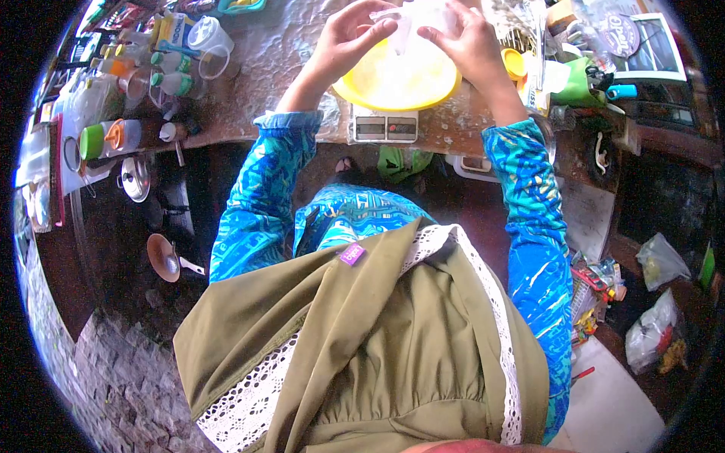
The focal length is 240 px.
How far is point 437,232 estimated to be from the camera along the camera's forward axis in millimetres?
245

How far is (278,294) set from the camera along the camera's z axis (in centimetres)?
17.8

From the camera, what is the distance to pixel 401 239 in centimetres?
21.6

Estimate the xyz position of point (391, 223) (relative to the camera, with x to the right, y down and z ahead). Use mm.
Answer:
(42, -4, 335)

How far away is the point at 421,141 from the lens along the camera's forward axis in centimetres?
54.7

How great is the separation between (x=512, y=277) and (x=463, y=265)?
0.108 m

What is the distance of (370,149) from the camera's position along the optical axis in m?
1.180

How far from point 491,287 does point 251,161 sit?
0.310 metres

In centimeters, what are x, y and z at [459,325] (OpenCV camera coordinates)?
(8.2, 8.6, 17.6)

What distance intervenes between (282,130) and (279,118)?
0.052 feet

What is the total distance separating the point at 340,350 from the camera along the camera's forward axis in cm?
14.0

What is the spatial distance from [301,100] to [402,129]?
1.119 ft

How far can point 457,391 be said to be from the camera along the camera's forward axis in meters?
0.132

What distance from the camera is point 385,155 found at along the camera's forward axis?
3.375 feet

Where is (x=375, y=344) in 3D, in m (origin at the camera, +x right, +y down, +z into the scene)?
(0.009, 0.086, 0.154)

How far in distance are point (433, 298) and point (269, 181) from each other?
233 millimetres

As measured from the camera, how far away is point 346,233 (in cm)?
27.8
